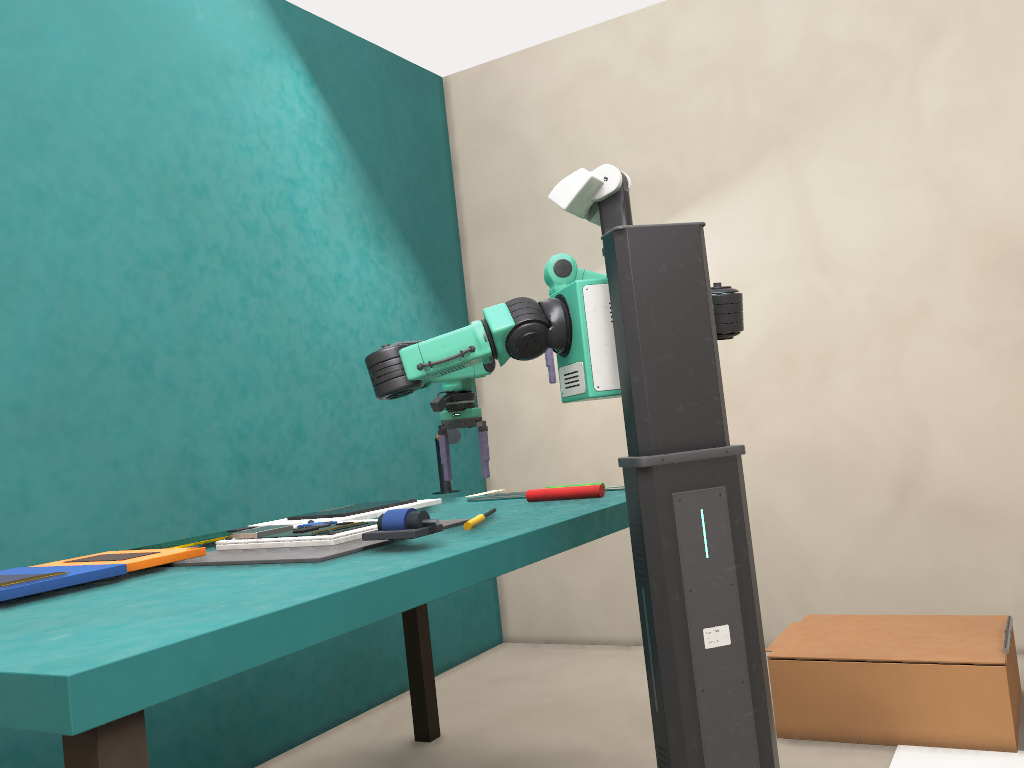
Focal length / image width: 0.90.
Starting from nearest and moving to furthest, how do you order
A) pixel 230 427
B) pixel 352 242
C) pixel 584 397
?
1. pixel 584 397
2. pixel 230 427
3. pixel 352 242

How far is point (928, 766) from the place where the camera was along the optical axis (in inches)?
90.19

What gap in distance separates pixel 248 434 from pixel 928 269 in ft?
7.892

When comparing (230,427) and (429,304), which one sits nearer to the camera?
(230,427)

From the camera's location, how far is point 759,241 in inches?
140.39

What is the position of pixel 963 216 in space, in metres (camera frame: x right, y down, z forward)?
(1.567, -0.581, 3.214)

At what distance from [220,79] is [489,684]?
235.4 centimetres

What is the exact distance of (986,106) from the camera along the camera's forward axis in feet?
10.416

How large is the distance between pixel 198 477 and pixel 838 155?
2506mm

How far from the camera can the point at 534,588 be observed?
4074 millimetres

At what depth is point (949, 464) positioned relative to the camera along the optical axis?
3.245 metres

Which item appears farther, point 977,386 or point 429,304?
point 429,304

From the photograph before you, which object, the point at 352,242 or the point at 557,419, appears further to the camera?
the point at 557,419

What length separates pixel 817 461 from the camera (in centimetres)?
346.8

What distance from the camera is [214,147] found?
3.007m

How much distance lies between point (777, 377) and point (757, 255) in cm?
47.6

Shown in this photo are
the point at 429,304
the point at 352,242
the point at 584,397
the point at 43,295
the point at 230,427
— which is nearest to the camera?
the point at 584,397

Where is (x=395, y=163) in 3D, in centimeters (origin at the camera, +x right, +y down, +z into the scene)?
(-48.8, -92.3, 387.7)

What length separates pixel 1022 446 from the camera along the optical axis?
3133 mm

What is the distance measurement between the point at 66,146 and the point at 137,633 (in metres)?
1.878

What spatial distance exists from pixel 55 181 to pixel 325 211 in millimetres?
1098

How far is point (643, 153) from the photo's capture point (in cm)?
379.8

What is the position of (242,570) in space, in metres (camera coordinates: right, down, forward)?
(-0.474, 0.328, 1.628)
